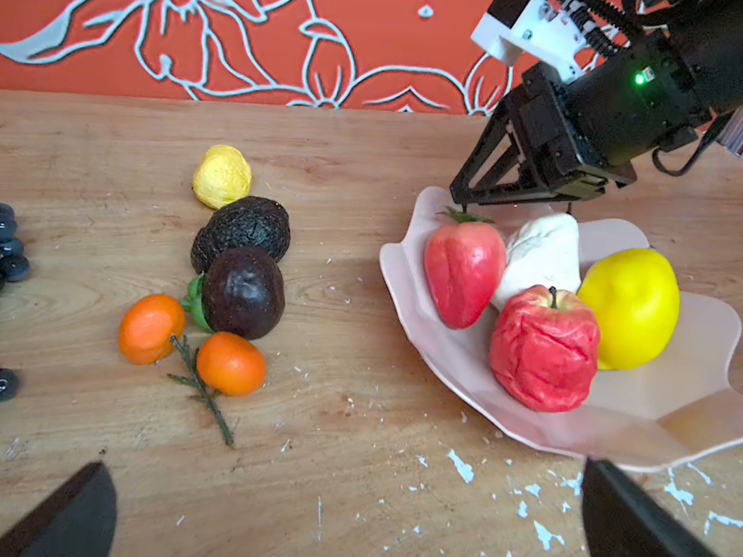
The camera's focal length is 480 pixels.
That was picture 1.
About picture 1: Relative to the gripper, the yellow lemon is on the left.
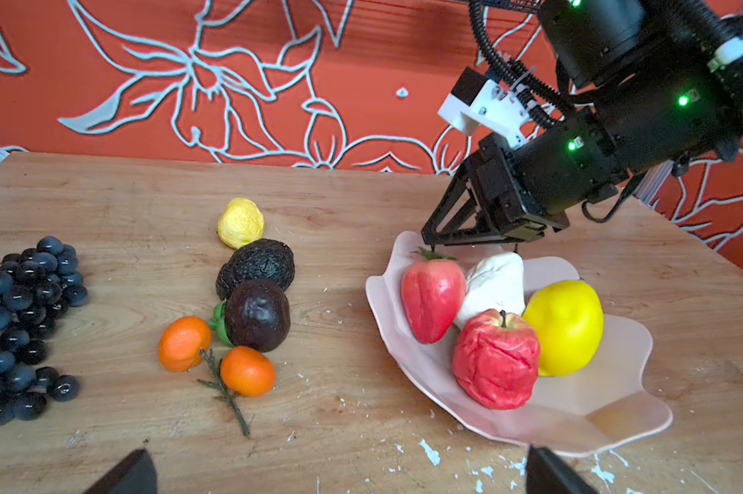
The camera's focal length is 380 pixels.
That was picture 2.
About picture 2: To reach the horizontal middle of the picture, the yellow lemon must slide right.
